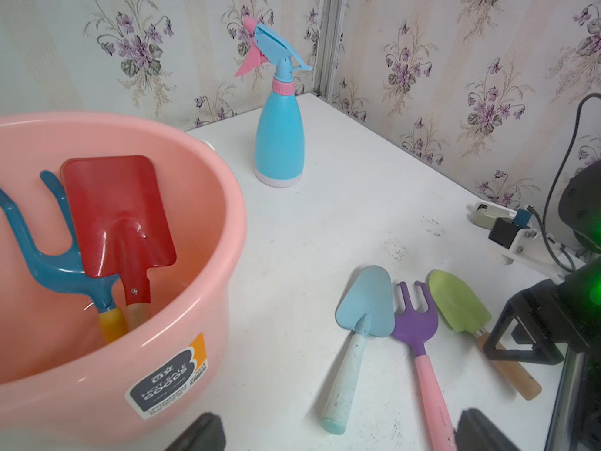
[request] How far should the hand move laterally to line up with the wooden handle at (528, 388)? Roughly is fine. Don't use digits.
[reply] Eight inches to the right.
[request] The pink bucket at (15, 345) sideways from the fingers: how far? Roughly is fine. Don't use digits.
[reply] Ten inches to the left.
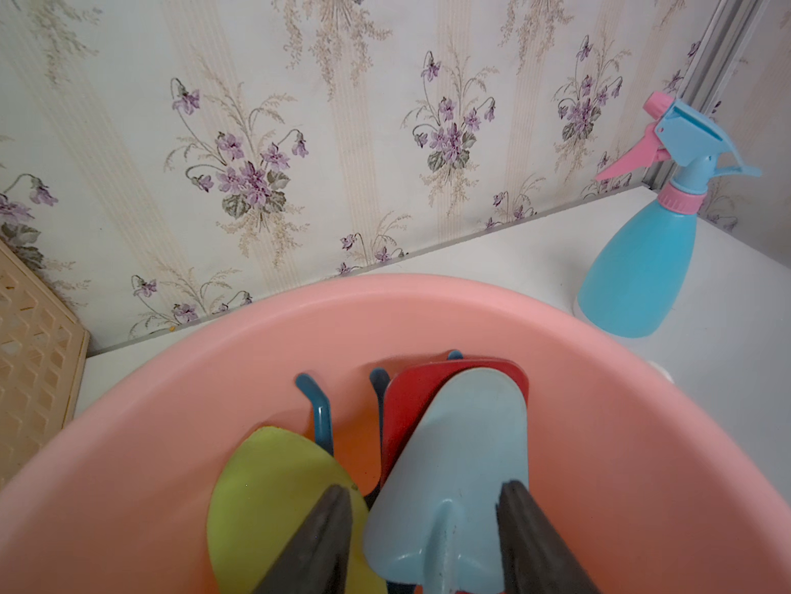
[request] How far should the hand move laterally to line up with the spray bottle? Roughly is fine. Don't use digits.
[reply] Seven inches to the right.
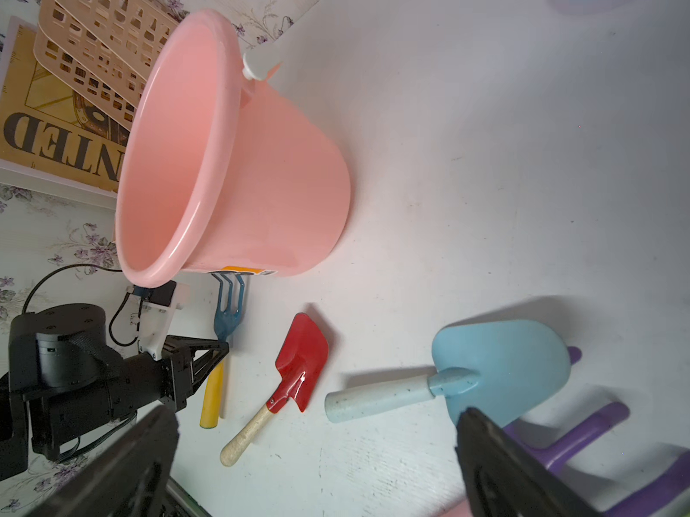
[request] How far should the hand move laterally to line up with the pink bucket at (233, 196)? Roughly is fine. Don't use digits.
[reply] Two inches to the left.
